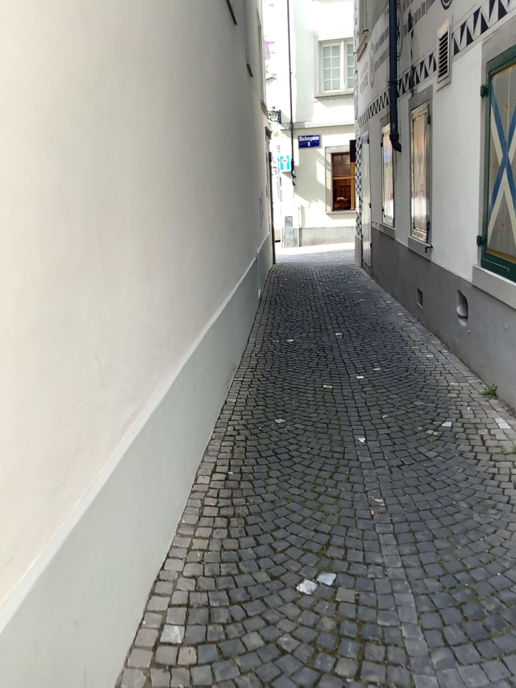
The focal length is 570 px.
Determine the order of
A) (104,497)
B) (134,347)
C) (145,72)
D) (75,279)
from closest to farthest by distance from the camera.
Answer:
(75,279) < (104,497) < (134,347) < (145,72)

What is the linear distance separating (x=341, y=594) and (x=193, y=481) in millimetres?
1155

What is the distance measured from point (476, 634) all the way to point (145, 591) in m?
1.25

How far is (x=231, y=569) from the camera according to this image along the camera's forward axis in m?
2.46

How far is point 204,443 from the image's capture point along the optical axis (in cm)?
361

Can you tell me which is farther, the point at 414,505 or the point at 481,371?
the point at 481,371

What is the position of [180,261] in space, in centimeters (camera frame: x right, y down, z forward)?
(-43, -43, 321)

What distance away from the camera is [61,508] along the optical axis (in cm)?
158

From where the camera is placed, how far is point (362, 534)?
2.72 m

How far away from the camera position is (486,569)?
94.5 inches

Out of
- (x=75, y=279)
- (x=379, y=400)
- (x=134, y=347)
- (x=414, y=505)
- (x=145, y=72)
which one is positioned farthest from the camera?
(x=379, y=400)

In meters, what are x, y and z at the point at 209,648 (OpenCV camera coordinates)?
(-0.17, 1.11, 2.04)

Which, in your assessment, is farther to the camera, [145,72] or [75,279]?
[145,72]

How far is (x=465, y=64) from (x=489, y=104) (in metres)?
0.52

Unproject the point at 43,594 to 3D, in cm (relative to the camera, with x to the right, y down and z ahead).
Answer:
(-53, 64, 142)

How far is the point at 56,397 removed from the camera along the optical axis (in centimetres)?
157

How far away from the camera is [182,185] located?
332 centimetres

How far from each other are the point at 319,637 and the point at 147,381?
122 centimetres

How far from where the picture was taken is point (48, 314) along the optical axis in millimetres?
1539

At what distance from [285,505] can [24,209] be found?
2.13 m

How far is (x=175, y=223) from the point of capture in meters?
3.08

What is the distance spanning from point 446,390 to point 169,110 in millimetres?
2979

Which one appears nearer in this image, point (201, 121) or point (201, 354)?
point (201, 354)
